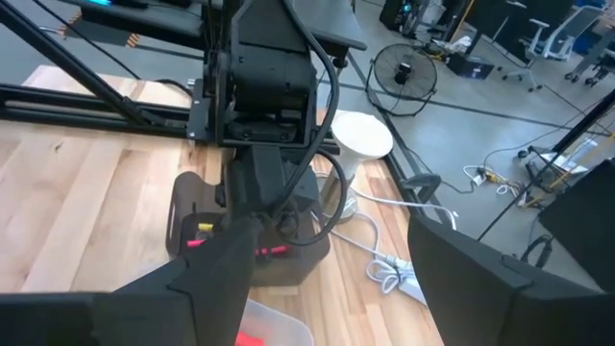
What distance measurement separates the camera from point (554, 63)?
5416 mm

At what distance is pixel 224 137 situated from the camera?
244 millimetres

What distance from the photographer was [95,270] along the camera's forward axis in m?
0.38

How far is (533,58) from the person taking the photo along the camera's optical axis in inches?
179.72

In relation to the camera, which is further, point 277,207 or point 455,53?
point 455,53

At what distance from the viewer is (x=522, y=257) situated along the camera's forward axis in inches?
76.22

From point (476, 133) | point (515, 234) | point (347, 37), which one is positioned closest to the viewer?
point (347, 37)

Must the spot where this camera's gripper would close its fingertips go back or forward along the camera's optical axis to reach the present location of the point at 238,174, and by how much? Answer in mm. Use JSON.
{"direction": "forward", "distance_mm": 138}

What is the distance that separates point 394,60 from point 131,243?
273.7 centimetres

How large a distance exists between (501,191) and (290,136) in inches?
104.70

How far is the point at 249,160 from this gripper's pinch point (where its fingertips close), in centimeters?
14.8

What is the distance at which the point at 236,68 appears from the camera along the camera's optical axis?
224 millimetres

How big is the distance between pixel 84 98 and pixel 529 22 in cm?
556.9

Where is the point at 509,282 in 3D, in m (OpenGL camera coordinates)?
(0.041, -0.022, -0.062)

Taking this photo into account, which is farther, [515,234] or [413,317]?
[515,234]

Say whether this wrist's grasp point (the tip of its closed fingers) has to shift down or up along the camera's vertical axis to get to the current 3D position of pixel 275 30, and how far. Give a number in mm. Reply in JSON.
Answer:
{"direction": "up", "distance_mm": 131}

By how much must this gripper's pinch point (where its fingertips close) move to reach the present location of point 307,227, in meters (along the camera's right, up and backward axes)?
(-0.007, -0.059, -0.356)

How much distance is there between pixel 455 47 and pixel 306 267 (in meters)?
4.76

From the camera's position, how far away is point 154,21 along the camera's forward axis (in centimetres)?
77.1

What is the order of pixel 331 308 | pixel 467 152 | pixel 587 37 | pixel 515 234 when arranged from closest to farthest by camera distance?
pixel 331 308
pixel 515 234
pixel 467 152
pixel 587 37

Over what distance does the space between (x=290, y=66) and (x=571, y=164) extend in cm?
323.1

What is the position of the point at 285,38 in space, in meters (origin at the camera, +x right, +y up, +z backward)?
(-0.014, 0.107, -0.242)

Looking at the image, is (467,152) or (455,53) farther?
(455,53)

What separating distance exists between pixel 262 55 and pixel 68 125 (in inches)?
18.72

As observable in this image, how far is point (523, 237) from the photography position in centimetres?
208.9

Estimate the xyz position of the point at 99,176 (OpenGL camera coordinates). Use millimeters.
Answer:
(-316, -2, -475)

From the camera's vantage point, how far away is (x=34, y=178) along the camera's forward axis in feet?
1.45
